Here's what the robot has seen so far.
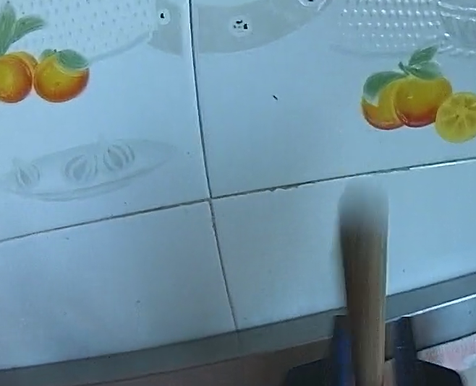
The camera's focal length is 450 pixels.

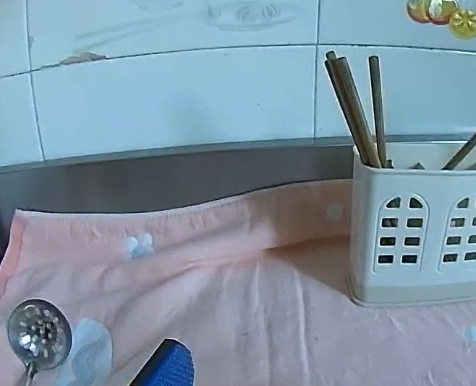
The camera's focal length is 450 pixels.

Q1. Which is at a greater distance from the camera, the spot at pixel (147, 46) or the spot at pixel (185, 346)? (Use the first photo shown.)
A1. The spot at pixel (185, 346).

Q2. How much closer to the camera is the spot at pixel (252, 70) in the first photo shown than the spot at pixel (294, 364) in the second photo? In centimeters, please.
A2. 9.4 cm.

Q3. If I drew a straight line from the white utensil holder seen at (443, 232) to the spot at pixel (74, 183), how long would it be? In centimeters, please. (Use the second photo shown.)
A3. Around 39.9 cm.

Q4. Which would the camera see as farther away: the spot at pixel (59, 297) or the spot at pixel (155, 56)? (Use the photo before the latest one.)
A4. The spot at pixel (59, 297).

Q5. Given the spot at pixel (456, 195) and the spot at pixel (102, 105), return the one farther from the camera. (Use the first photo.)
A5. The spot at pixel (456, 195).

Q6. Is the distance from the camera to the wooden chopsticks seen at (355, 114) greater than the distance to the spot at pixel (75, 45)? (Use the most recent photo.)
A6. Nope.

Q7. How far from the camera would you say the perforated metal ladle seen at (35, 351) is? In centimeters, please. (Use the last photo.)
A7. Around 35.7 cm.

